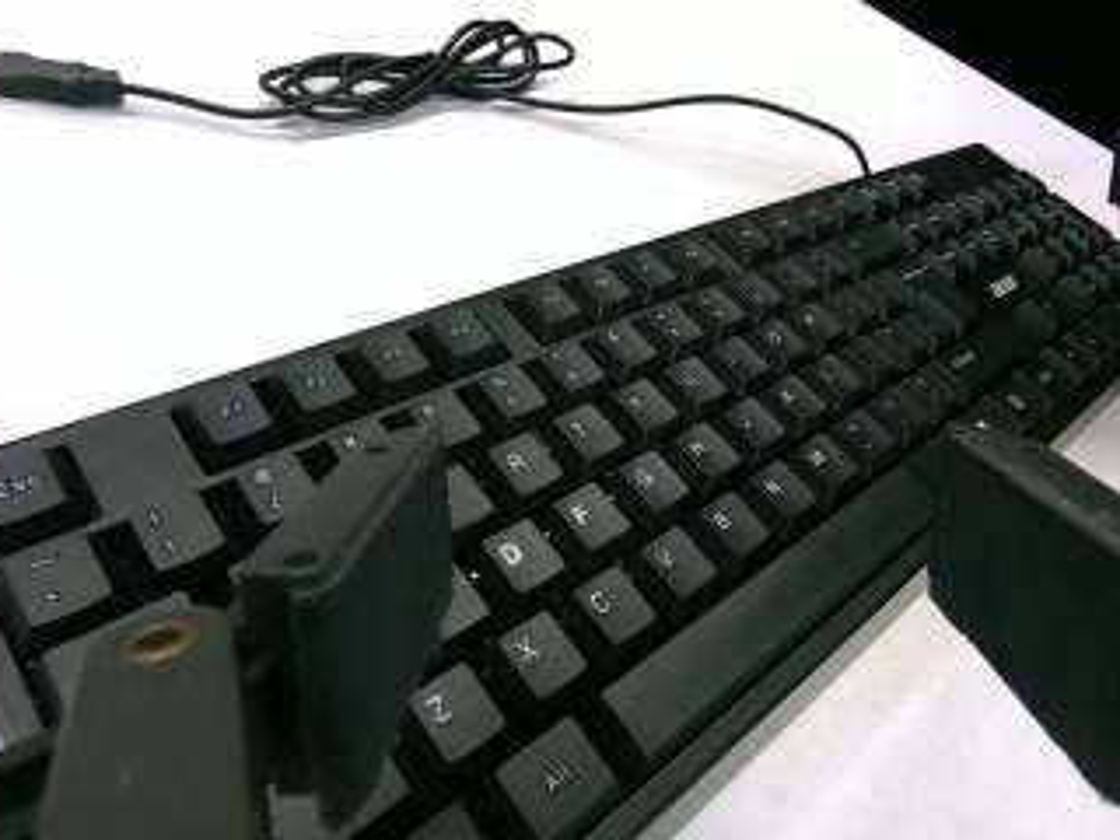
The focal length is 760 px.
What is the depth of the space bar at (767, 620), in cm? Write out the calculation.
Physical span ~ 1.6 cm
Opposite edges: (743, 588), (790, 649)
Apparent span = sqrt((790 - 743)**2 + (649 - 588)**2) = 77 px
Depth = focal length * physical span / apparent span = 760 * 1.6 / 77 = 15.8 cm
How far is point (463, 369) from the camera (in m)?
0.188
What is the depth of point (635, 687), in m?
0.147
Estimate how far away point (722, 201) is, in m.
0.317
